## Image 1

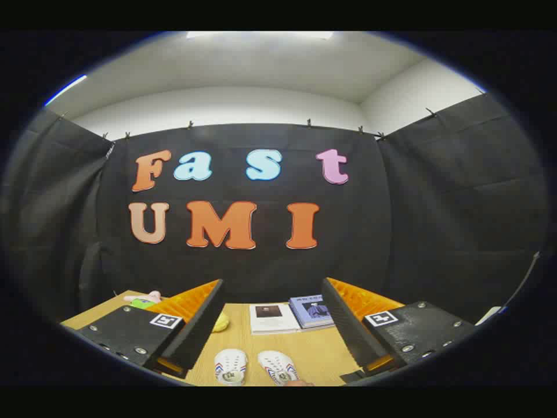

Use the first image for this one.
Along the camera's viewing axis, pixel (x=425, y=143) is 78.2 cm out.
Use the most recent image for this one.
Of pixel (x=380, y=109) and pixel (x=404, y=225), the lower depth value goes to pixel (x=404, y=225).
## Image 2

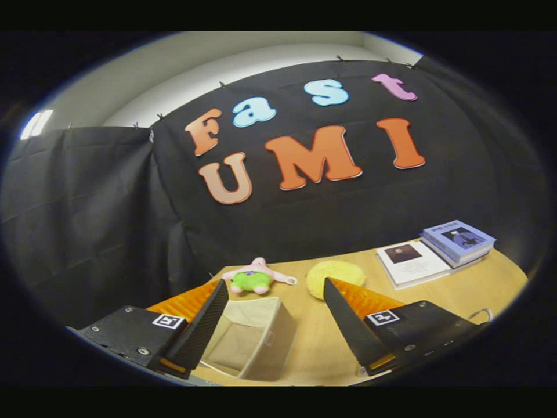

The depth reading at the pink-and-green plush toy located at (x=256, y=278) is 55.8 cm.
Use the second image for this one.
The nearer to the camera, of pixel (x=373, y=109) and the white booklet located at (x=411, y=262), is the white booklet located at (x=411, y=262).
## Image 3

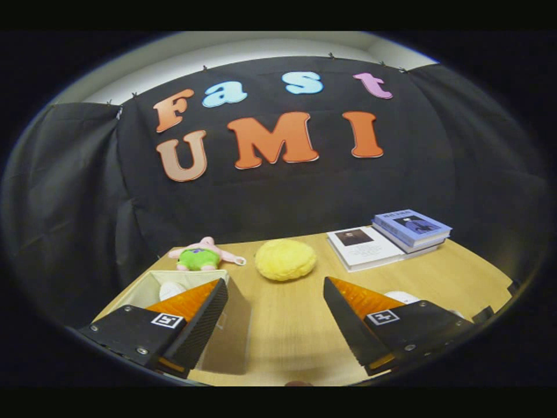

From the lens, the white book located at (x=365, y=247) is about 52.5 cm away.
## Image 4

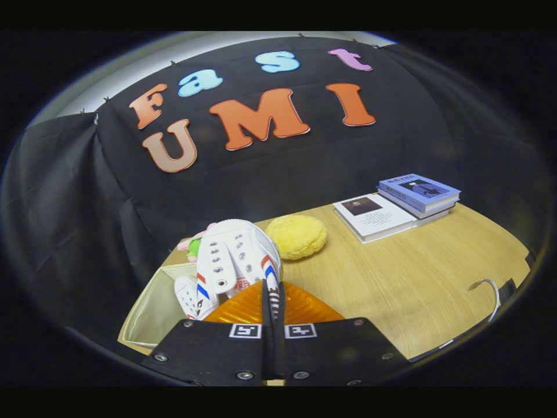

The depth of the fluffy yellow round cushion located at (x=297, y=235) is 43.1 cm.
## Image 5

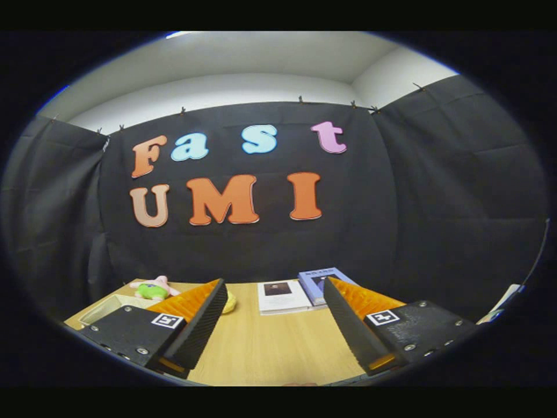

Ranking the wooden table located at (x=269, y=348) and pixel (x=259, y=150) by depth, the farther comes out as pixel (x=259, y=150).
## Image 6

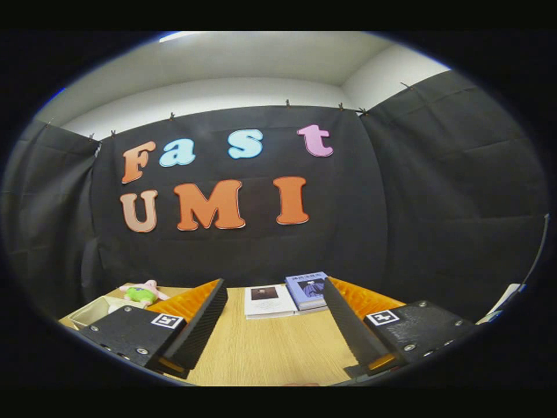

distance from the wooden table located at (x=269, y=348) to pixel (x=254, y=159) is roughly 91.3 cm
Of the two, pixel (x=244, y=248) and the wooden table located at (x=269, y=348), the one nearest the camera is the wooden table located at (x=269, y=348).
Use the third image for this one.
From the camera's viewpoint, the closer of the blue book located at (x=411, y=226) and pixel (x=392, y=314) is pixel (x=392, y=314).
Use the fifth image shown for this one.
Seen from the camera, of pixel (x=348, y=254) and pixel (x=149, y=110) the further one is pixel (x=149, y=110).
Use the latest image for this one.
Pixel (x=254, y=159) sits 92.9 cm from the camera.
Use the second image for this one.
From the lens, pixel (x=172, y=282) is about 90.3 cm away.
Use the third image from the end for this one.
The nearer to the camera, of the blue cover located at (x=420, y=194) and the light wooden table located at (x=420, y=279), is the light wooden table.
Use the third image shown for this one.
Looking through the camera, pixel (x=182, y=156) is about 78.6 cm away.
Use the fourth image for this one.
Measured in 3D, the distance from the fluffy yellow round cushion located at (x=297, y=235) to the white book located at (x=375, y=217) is 25.3 cm.
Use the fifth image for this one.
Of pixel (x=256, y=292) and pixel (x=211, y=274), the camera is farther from pixel (x=211, y=274).
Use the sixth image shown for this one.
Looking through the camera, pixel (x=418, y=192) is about 78.9 cm away.
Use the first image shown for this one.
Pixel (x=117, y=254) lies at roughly 78.8 cm from the camera.
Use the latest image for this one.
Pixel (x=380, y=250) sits 97.7 cm from the camera.
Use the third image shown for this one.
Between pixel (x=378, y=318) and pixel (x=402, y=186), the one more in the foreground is pixel (x=378, y=318).
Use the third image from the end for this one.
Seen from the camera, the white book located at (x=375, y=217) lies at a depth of 50.2 cm.
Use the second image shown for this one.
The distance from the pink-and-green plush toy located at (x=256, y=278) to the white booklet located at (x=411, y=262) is 49.0 cm.
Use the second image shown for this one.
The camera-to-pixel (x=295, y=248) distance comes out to 89.5 cm.
